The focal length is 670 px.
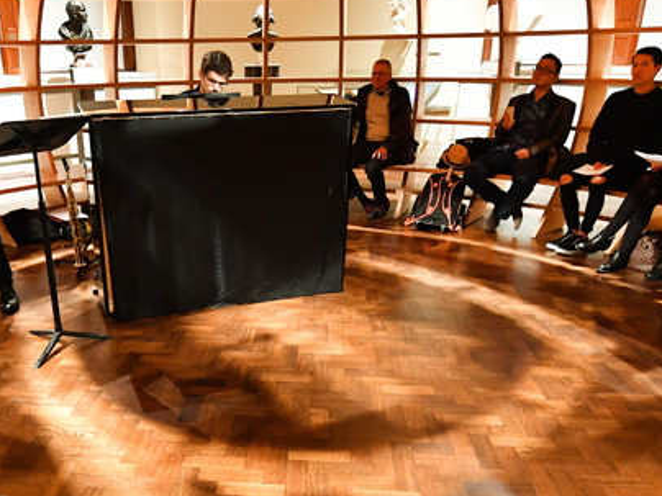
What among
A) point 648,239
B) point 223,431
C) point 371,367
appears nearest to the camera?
point 223,431

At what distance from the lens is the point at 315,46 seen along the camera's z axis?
9214 millimetres

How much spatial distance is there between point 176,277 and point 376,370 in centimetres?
120

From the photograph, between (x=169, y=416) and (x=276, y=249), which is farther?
(x=276, y=249)

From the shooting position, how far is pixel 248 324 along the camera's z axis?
3569mm

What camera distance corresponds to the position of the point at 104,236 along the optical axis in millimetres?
3317

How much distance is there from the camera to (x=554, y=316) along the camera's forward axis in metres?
3.91

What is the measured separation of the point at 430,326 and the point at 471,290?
0.71m

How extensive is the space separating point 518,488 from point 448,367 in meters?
0.93

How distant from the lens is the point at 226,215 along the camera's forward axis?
357 centimetres

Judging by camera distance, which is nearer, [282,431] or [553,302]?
[282,431]

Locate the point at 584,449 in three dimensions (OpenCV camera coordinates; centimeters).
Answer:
(93, 77, 258)

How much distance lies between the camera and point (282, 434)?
8.30ft

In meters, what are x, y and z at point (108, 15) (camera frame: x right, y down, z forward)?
(-2.09, -2.12, 6.22)

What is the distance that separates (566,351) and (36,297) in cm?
296

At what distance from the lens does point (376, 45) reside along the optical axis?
9163mm

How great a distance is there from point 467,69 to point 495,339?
6131 mm

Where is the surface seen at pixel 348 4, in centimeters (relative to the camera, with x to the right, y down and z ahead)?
(13, -303, 898)

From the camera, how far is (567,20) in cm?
909

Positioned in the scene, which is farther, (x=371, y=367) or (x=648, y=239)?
(x=648, y=239)

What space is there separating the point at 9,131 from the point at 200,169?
3.42 feet

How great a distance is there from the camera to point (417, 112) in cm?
658

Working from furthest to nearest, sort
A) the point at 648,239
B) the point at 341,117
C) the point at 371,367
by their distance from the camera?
the point at 648,239, the point at 341,117, the point at 371,367
